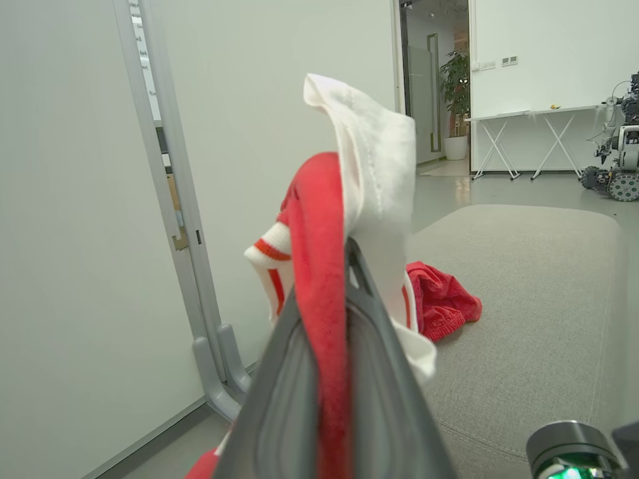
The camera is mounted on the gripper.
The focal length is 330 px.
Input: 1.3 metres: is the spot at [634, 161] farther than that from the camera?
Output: yes
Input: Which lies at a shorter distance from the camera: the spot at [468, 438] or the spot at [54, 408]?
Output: the spot at [468, 438]
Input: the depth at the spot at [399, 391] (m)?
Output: about 0.059 metres
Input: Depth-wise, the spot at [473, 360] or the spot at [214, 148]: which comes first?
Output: the spot at [473, 360]
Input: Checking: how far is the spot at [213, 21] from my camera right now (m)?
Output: about 0.732 metres
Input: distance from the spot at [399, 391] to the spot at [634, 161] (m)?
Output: about 3.328 metres
